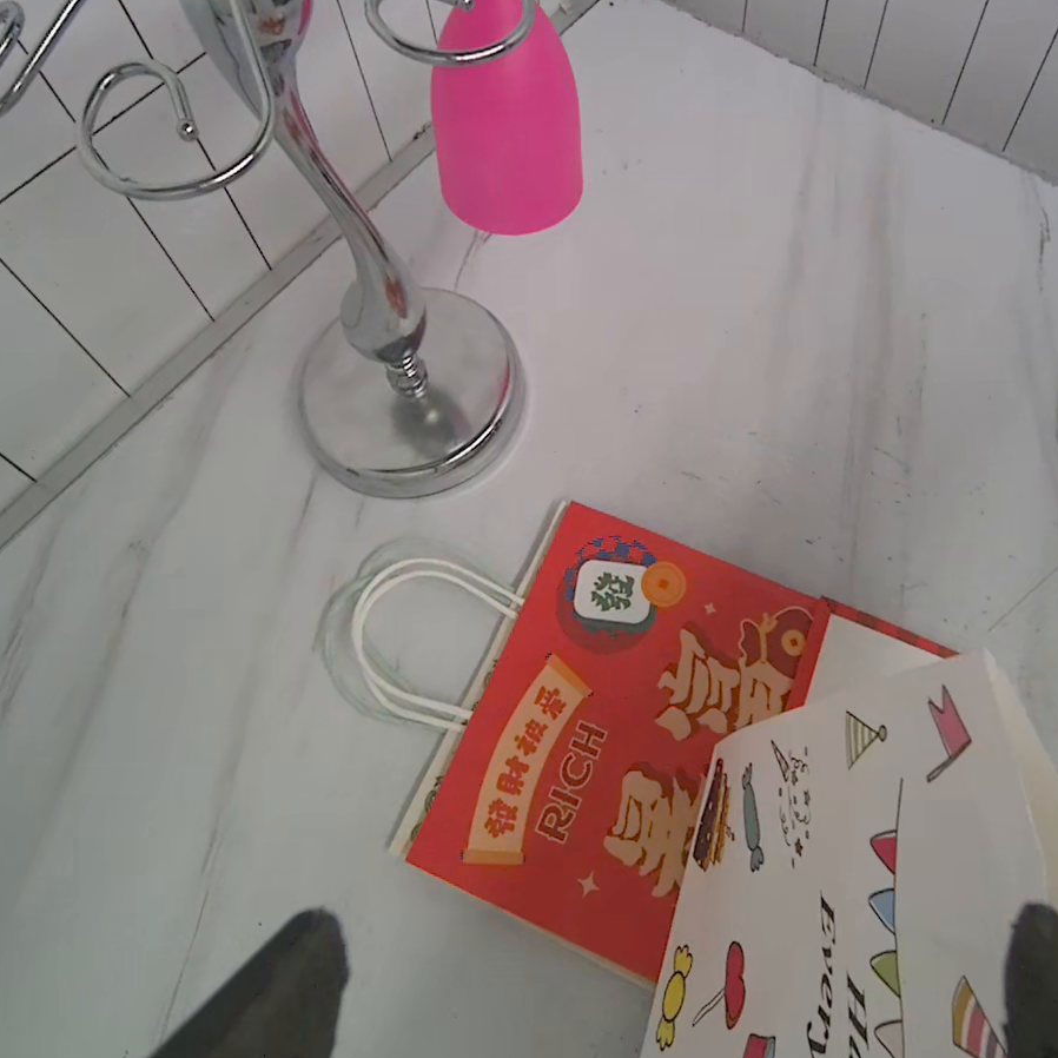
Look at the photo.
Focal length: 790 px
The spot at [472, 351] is 2.1 centimetres above the work surface.
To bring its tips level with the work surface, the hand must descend 34.4 centimetres.
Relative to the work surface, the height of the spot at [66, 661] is 0.0 centimetres.
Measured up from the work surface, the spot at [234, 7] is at 26.5 centimetres.
